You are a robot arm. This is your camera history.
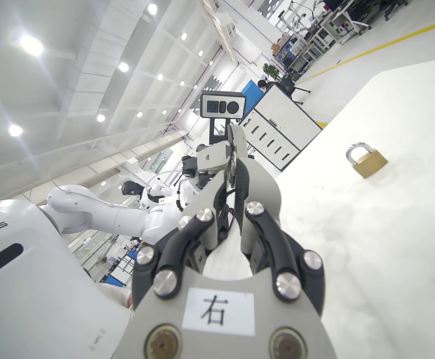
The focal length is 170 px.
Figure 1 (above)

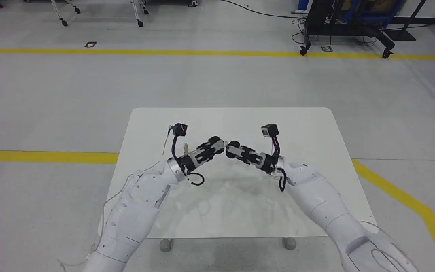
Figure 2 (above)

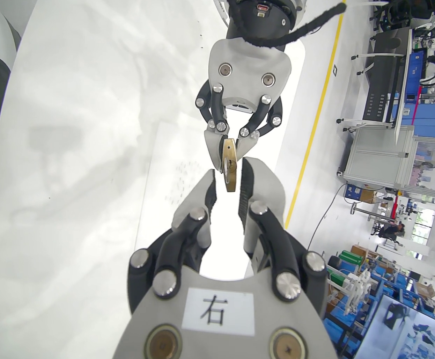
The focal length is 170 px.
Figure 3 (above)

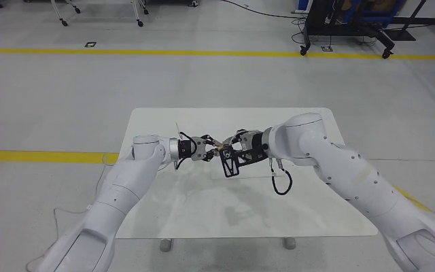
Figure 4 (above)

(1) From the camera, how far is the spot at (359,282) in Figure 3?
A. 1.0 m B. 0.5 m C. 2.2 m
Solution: C. 2.2 m
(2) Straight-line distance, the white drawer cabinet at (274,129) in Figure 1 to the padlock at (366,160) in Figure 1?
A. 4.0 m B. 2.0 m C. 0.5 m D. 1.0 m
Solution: B. 2.0 m
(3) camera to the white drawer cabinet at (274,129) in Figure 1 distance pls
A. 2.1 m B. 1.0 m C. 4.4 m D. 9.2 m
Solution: A. 2.1 m
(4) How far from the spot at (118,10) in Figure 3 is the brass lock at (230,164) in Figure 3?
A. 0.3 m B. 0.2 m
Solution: A. 0.3 m
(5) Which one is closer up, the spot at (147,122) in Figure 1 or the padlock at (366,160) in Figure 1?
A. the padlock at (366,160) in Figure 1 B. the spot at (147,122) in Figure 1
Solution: A. the padlock at (366,160) in Figure 1
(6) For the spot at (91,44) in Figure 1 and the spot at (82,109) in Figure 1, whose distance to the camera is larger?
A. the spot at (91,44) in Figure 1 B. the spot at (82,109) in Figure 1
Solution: B. the spot at (82,109) in Figure 1
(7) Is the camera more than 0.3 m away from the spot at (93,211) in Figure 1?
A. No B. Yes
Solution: B. Yes
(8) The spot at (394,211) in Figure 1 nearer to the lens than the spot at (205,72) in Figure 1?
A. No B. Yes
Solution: B. Yes
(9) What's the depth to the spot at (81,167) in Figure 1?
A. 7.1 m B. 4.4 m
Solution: B. 4.4 m
